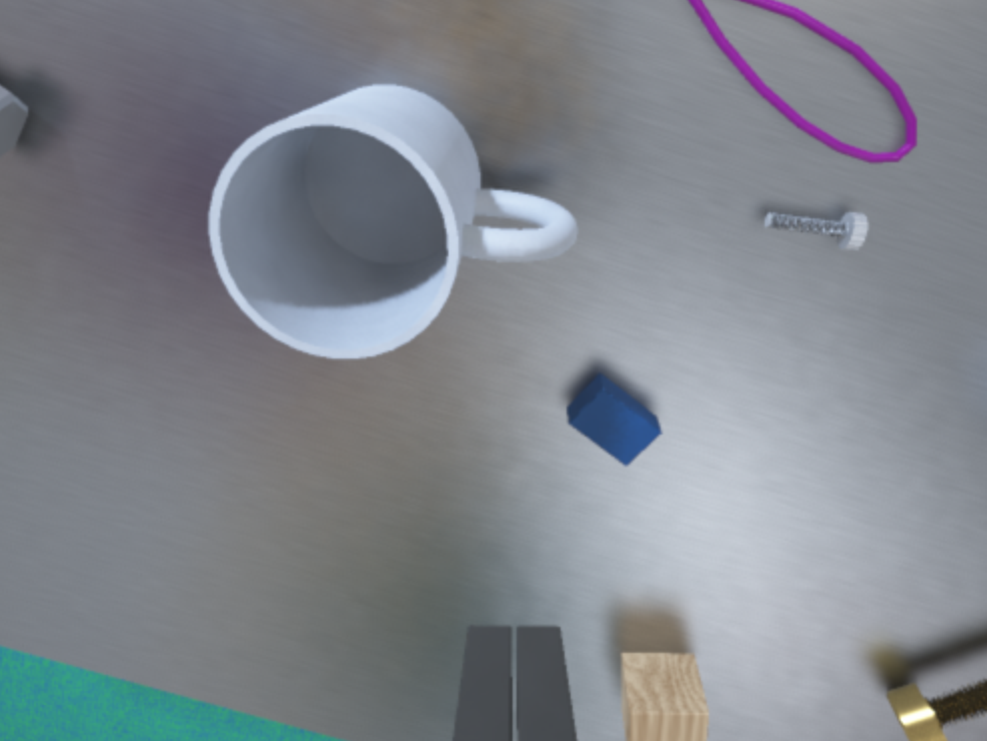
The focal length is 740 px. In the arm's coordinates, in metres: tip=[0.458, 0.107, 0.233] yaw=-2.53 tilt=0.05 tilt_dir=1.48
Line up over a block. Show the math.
Block: at (613, 419)
Where the gripper would land: (527, 283)
Gap right in the image: about 0.037 m
Gap up in the image: about -0.057 m
Image right, in the arm's axes = (cos(yaw), sin(yaw)) = (cos(-2.53), sin(-2.53)) = (-0.819, -0.574)
Image up, in the arm's axes = (-sin(yaw), cos(yaw)) = (0.574, -0.819)
Move = gap right * image right + gap up * image up = 0.037 * (-0.819, -0.574) + (-0.057) * (0.574, -0.819) = (-0.063, 0.025) m
Goal = tip + move = (0.458, 0.107) + (-0.063, 0.025) = (0.395, 0.132) m
Distance to move = sqrt((-0.063)^2 + 0.025^2) = 0.068 m
Lined up already (within 0.02 m)? 0.068 >= 0.02, so no
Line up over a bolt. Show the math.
Bolt: at (841, 229)
Where the gripper would land: (527, 283)
Gap right in the image: about 0.120 m
Gap up in the image: about 0.025 m
Image right, in the arm's axes = (cos(yaw), sin(yaw)) = (cos(-2.53), sin(-2.53)) = (-0.819, -0.574)
Image up, in the arm's axes = (-sin(yaw), cos(yaw)) = (0.574, -0.819)
Move = gap right * image right + gap up * image up = 0.120 * (-0.819, -0.574) + 0.025 * (0.574, -0.819) = (-0.084, -0.089) m
Goal = tip + move = (0.458, 0.107) + (-0.084, -0.089) = (0.374, 0.018) m
Distance to move = sqrt((-0.084)^2 + (-0.089)^2) = 0.122 m
Lined up already (within 0.02 m)? 0.122 >= 0.02, so no
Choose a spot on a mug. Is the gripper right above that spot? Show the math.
Mug: at (363, 221)
Where the gripper would land: (527, 283)
Gap right in the image: about -0.067 m
Gap up in the image: about 0.028 m
Image right, in the arm's axes = (cos(yaw), sin(yaw)) = (cos(-2.53), sin(-2.53)) = (-0.819, -0.574)
Image up, in the arm's axes = (-sin(yaw), cos(yaw)) = (0.574, -0.819)
Move = gap right * image right + gap up * image up = -0.067 * (-0.819, -0.574) + 0.028 * (0.574, -0.819) = (0.071, 0.016) m
Goal = tip + move = (0.458, 0.107) + (0.071, 0.016) = (0.529, 0.123) m
Distance to move = sqrt(0.071^2 + 0.016^2) = 0.073 m
Lined up (within 0.02 m)? 0.073 >= 0.02, so no
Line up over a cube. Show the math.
Cube: at (663, 709)
Where the gripper would land: (527, 283)
Gap right in the image: about 0.066 m
Gap up in the image: about -0.205 m
Image right, in the arm's axes = (cos(yaw), sin(yaw)) = (cos(-2.53), sin(-2.53)) = (-0.819, -0.574)
Image up, in the arm's axes = (-sin(yaw), cos(yaw)) = (0.574, -0.819)
Move = gap right * image right + gap up * image up = 0.066 * (-0.819, -0.574) + (-0.205) * (0.574, -0.819) = (-0.172, 0.130) m
Goal = tip + move = (0.458, 0.107) + (-0.172, 0.130) = (0.286, 0.237) m
Distance to move = sqrt((-0.172)^2 + 0.130^2) = 0.216 m
Lined up already (within 0.02 m)? 0.216 >= 0.02, so no
